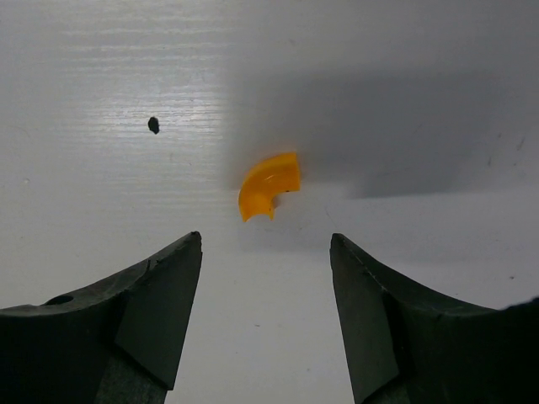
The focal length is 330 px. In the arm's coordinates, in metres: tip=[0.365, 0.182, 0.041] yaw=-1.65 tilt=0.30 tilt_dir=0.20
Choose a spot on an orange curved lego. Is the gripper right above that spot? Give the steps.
Orange curved lego: at (275, 176)
Where the gripper would land: (269, 211)
Error right in the picture ≈ 0.003 m
Error up in the picture ≈ 0.020 m
Picture right, in the arm's axes = (cos(yaw), sin(yaw)) = (cos(-1.65), sin(-1.65)) = (-0.079, -0.997)
Picture up, in the arm's axes = (-sin(yaw), cos(yaw)) = (0.997, -0.079)
Move = error right × picture right + error up × picture up = 0.003 × (-0.079, -0.997) + 0.020 × (0.997, -0.079) = (0.020, -0.005) m
Target = tip + move = (0.365, 0.182) + (0.020, -0.005) = (0.385, 0.177) m
Length of the move = √(0.020² + (-0.005)²) = 0.021 m
Lined up (within 0.02 m)? 0.021 ≥ 0.02, so no
